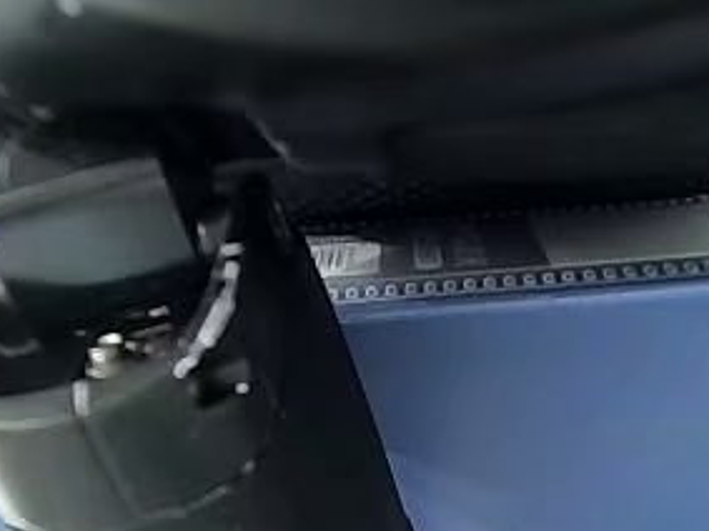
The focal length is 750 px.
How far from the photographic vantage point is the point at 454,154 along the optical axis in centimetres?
6.4

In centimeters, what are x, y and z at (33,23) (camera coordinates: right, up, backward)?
(-1.9, 1.4, -5.1)

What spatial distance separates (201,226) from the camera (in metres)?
0.057

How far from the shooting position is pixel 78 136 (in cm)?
5.6

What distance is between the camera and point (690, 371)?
0.067 m

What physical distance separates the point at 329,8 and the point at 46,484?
0.035 meters

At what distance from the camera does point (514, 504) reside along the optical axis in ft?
0.254

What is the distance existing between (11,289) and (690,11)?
0.049 m

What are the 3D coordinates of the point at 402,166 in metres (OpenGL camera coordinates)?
(0.004, 0.008, -0.065)

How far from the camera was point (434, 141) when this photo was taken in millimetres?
60

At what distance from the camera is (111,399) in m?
0.048

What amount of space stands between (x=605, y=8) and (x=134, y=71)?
3.0cm

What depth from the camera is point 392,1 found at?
0.160ft

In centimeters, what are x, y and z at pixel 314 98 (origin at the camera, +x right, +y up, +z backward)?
(-0.3, 1.1, -5.5)

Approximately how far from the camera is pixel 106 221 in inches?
2.13

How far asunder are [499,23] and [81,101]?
0.028 metres
